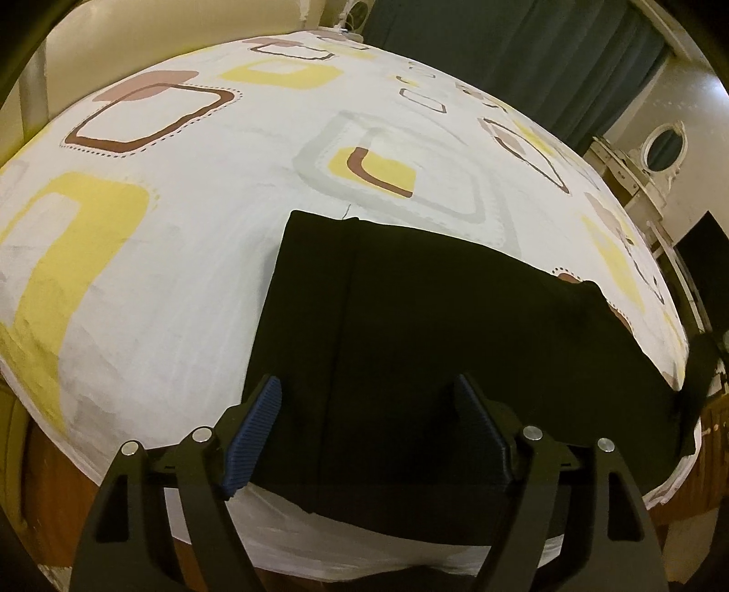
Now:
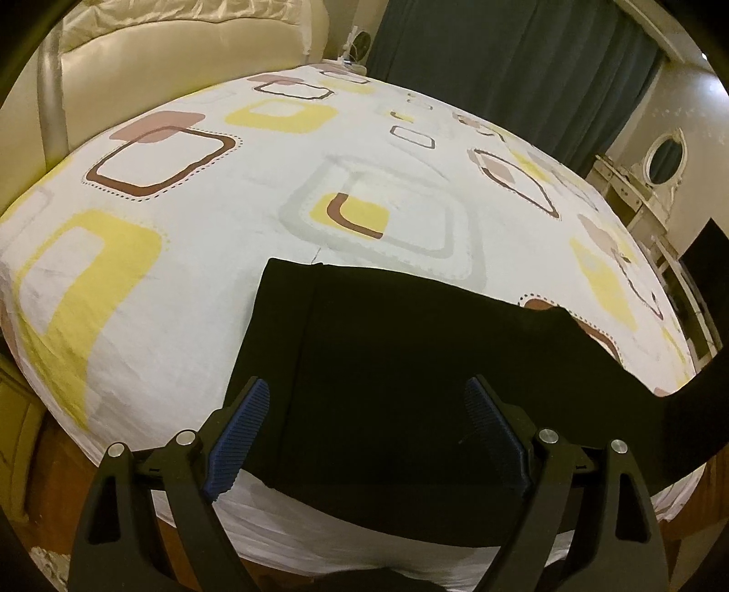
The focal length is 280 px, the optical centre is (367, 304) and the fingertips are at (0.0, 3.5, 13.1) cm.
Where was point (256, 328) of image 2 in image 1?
[278, 299]
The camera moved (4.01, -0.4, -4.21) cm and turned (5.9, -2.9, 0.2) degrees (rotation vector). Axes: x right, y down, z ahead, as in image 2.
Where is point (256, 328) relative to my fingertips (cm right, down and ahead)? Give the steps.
Match in image 1: (278, 299)
Lens distortion: too large to triangulate
Depth by eye ≈ 18.7 cm
Right of the camera ≈ -7.9 cm
Down from the camera ≈ 1.7 cm
From the fingertips = (right, down, depth) - fingertips = (-7.9, 1.7, 18.7) - (0.0, 3.5, 13.1) = (-7.9, -1.8, 5.6) cm
Between the fingers? no
